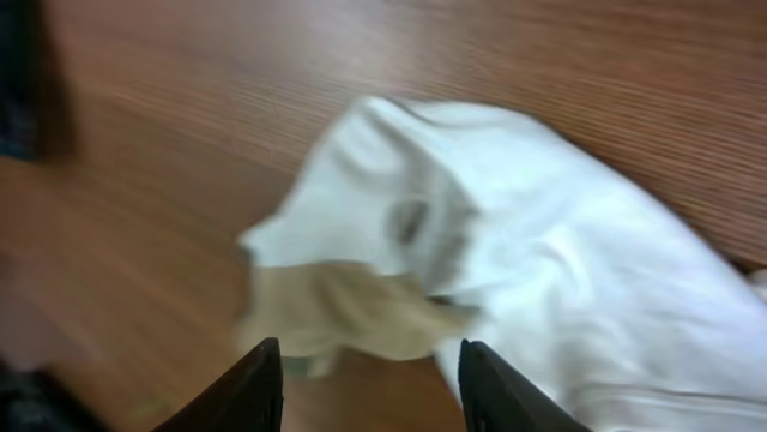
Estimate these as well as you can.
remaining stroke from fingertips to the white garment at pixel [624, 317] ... 53 mm
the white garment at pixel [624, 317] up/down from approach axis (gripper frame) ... 31 mm down
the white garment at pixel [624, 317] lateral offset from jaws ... 98 mm to the right
